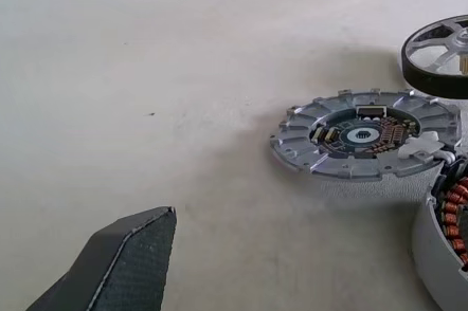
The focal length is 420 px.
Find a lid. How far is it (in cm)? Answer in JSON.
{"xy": [367, 135], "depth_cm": 19.4}
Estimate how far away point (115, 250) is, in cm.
7.1
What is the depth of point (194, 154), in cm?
20.7
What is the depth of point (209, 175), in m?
0.197
